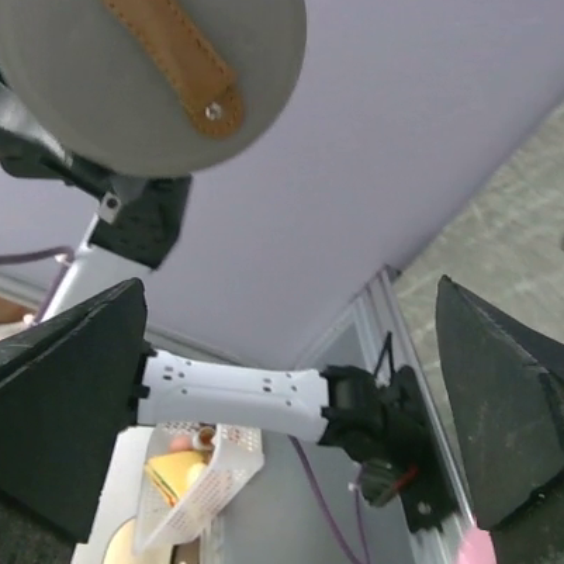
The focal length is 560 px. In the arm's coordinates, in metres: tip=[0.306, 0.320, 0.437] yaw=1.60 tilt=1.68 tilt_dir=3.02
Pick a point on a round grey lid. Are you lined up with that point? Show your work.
Round grey lid: at (86, 79)
Spot straight below the gripper: right of the picture
Gap right in the picture ≈ -0.016 m
Gap up in the picture ≈ 0.066 m
Picture right, in the arm's axes = (cos(yaw), sin(yaw)) = (cos(1.60), sin(1.60)) = (-0.029, 1.000)
Picture up, in the arm's axes = (-sin(yaw), cos(yaw)) = (-1.000, -0.029)
Move = gap right · picture right + gap up · picture up = -0.016 · (-0.029, 1.000) + 0.066 · (-1.000, -0.029) = (-0.066, -0.018) m
Target = tip + move = (0.306, 0.320) + (-0.066, -0.018) = (0.240, 0.302) m
Distance to move = √((-0.066)² + (-0.018)²) = 0.068 m
Lined up (within 0.02 m)? 0.068 ≥ 0.02, so no
